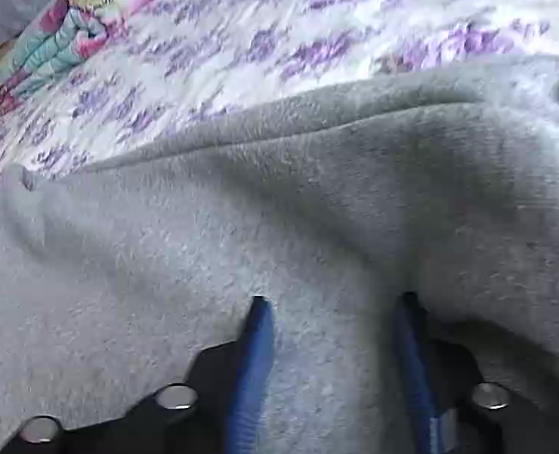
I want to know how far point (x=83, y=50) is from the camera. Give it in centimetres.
It's 64.6 centimetres away.
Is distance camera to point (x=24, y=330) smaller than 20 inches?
Yes
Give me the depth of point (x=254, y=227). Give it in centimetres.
Approximately 14.6 centimetres.
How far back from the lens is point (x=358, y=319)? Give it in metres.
Estimated at 0.116 metres.
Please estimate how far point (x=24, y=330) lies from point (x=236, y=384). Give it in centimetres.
They're about 14.1 centimetres apart.
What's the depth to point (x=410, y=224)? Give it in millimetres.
I'd say 110 millimetres.
